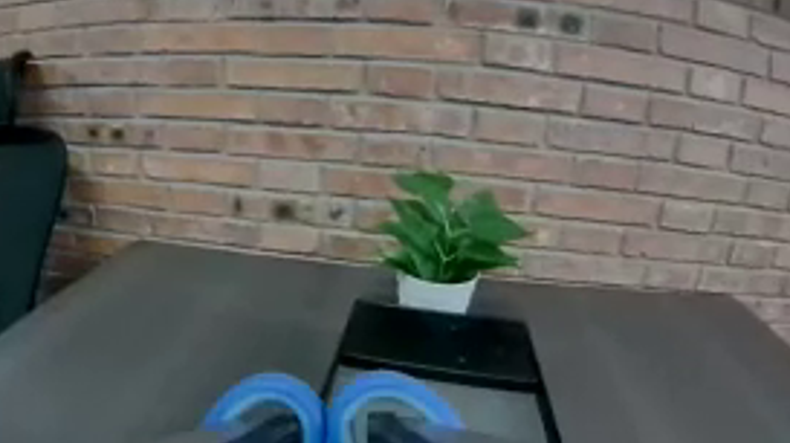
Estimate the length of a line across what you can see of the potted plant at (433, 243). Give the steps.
Actual size ≈ 17.2 cm
Edge pixels: (380, 225), (507, 268)
Size in the image = √((507 - 380)² + (268 - 225)²) = 134 px
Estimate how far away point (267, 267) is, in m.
0.754
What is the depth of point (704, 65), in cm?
58.3
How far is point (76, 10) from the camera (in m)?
0.734
